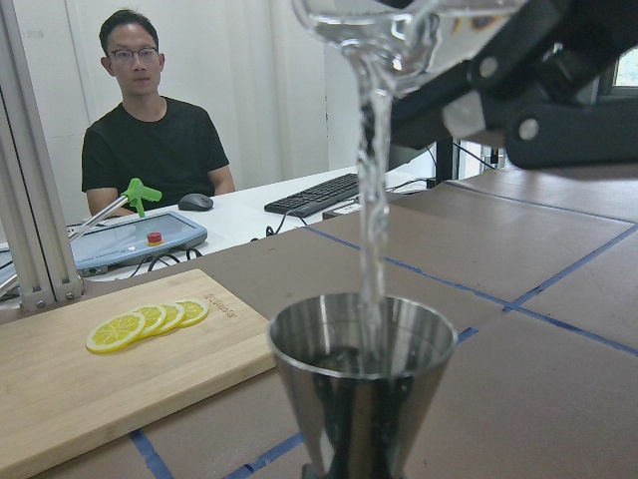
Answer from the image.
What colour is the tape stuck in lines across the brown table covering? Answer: The tape is blue.
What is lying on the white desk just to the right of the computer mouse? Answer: A black keyboard
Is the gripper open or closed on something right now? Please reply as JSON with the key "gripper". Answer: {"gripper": "closed on something"}
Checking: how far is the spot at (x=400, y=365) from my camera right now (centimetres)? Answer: Approximately 14.1 centimetres
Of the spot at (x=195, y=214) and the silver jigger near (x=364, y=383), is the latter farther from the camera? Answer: No
